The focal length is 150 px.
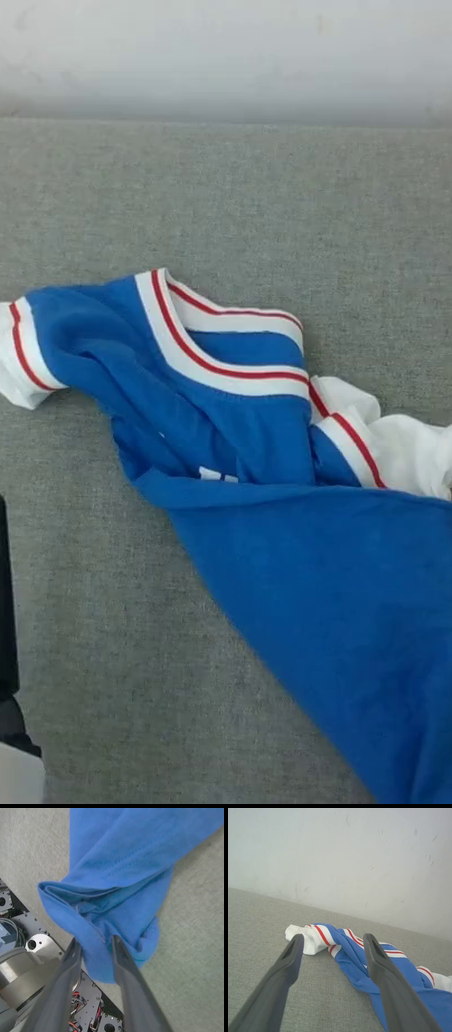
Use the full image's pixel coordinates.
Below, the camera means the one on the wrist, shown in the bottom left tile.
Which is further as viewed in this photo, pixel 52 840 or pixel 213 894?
pixel 52 840

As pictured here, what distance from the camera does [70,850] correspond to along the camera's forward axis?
112 mm

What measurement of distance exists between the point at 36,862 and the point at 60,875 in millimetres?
33

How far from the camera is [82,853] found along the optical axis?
4.26 inches

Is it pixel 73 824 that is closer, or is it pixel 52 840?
pixel 73 824

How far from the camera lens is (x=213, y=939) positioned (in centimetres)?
11.5

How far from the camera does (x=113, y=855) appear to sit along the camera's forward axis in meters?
0.098

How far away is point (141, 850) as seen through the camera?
97 millimetres

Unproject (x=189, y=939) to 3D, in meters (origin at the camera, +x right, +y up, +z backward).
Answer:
(0.057, -0.015, -0.122)

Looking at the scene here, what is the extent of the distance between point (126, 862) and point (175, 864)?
37 millimetres

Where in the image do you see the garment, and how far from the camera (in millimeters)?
(117,870), 100 millimeters

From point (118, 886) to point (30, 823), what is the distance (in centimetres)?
11.7

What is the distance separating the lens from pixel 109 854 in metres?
0.098

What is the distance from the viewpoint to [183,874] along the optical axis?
11.0 cm

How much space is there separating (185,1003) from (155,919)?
7.5 centimetres

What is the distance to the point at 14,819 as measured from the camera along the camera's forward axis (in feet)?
0.478

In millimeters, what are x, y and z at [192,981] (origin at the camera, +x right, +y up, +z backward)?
(63, -48, -127)
